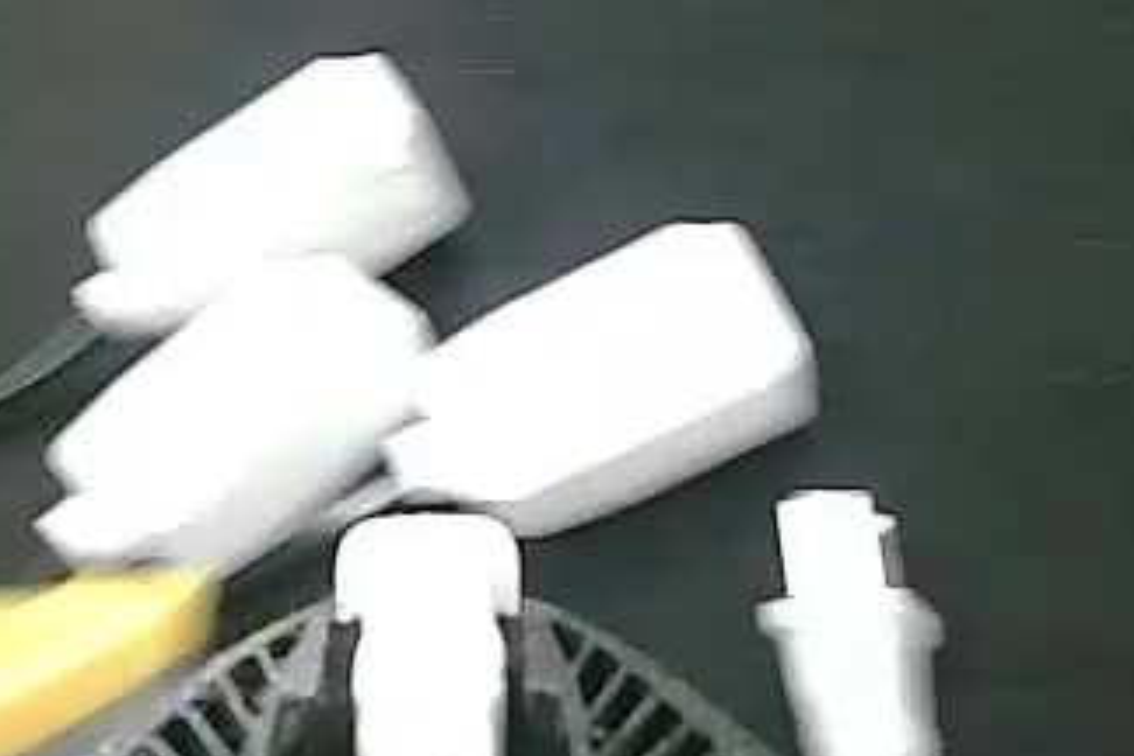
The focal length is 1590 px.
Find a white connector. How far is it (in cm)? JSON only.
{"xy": [859, 635], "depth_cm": 20.2}
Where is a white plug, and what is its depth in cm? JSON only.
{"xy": [327, 162], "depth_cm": 24.9}
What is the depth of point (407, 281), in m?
0.260
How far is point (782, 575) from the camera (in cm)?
22.2
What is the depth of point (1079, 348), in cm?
23.2
